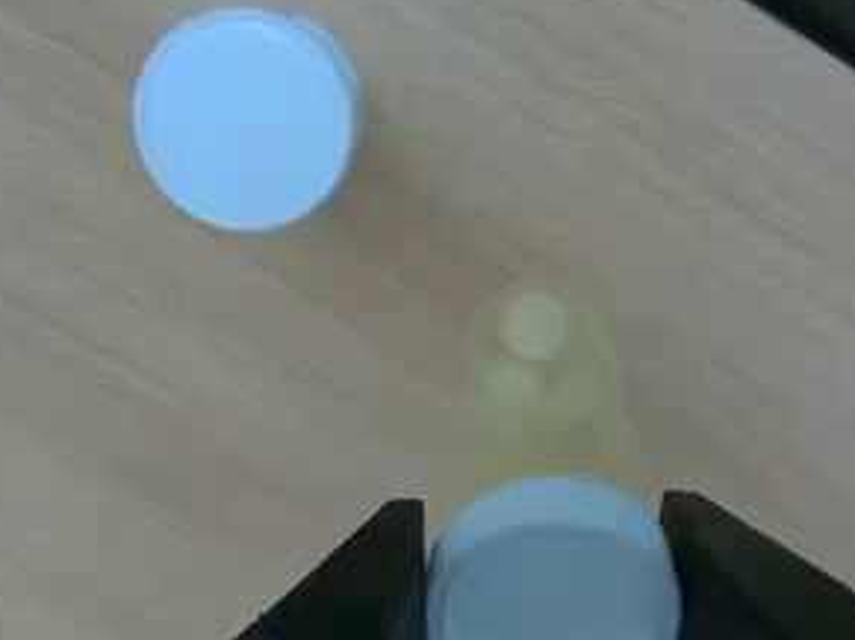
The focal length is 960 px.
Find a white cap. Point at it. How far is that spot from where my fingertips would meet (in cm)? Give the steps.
Where the fingertips would meet: pixel (528, 541), depth ≈ 10.9 cm
White cap: pixel (246, 78), depth ≈ 11.1 cm
Ahead = object depth - fingertip depth = 11.1 - 10.9 = 0.2 cm
Right of the fingertips ≈ -3.3 cm
Down from the fingertips ≈ -5.4 cm
Distance = √(ahead² + right² + down²) = √(0.2² + (-3.3)² + (-5.4)²) = 6.3 cm
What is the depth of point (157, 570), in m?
0.197
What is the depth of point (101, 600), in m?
0.199
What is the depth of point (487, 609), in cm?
9.2
